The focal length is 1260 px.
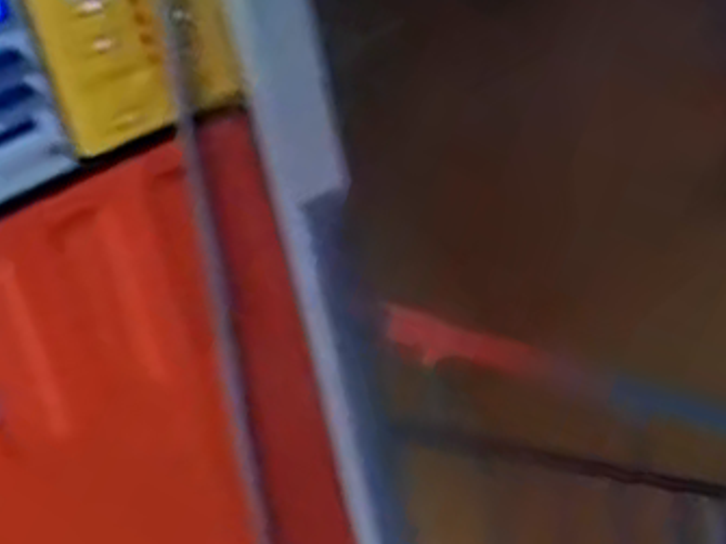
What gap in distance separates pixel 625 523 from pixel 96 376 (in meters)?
1.300

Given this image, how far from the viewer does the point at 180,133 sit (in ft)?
5.020

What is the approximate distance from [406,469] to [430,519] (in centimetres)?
11.2

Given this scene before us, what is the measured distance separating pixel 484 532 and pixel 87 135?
0.986 metres

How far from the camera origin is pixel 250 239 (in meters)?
1.656

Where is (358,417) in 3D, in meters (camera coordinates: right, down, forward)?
(-0.006, 0.211, 1.816)

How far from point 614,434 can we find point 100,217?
47.11 inches

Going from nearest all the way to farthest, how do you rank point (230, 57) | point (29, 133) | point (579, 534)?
1. point (29, 133)
2. point (230, 57)
3. point (579, 534)

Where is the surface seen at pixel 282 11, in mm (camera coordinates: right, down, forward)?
(-100, -321, 1594)

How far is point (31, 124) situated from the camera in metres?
1.422

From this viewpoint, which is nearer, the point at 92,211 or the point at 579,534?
the point at 92,211

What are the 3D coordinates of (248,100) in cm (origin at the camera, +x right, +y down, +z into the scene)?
(-14.8, -21.8, 163.8)

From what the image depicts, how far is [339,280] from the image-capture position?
1.739 meters

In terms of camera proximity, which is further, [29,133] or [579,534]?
[579,534]

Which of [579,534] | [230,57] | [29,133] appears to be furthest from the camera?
[579,534]

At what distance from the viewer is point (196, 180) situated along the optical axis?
1.577 m

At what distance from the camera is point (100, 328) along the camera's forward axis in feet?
4.933

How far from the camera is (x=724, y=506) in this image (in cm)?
268.9

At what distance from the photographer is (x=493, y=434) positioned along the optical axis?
201.3 centimetres

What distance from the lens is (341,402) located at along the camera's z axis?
1.791 metres

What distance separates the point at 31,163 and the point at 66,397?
275mm

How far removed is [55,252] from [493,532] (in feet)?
3.167
